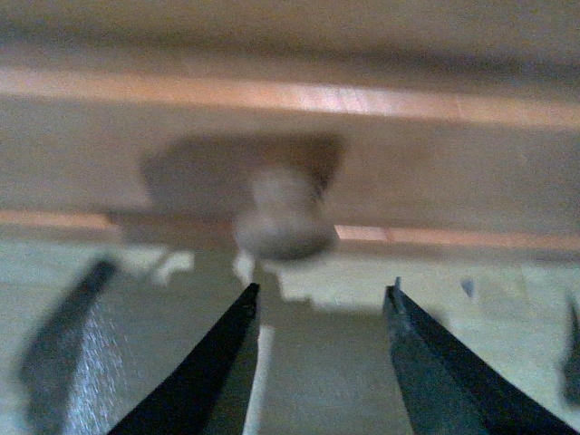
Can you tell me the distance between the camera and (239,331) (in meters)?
0.082

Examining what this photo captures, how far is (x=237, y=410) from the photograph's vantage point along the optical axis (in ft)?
0.282

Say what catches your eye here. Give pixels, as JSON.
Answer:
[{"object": "round knob", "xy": [284, 216]}]

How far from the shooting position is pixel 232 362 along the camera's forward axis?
0.074 meters

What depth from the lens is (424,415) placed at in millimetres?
82

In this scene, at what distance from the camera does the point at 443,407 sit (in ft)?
0.244

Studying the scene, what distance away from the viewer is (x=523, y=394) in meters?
0.061

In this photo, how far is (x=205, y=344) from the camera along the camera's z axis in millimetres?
74
